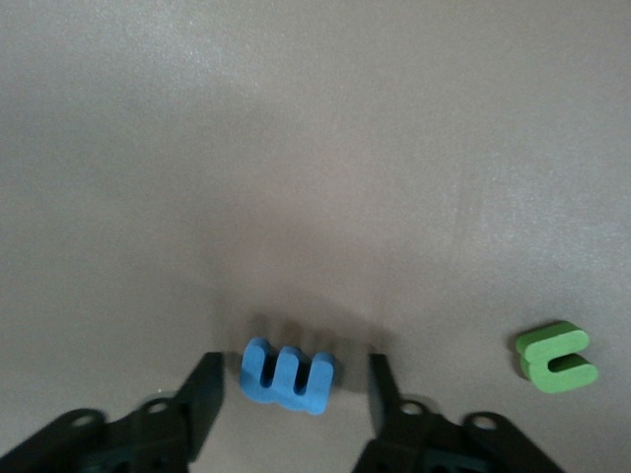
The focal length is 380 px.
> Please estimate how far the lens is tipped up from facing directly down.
9 deg
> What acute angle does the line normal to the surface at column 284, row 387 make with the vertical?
6 deg
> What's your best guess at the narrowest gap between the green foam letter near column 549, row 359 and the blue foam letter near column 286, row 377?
7.1 cm
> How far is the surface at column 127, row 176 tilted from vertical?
90 deg
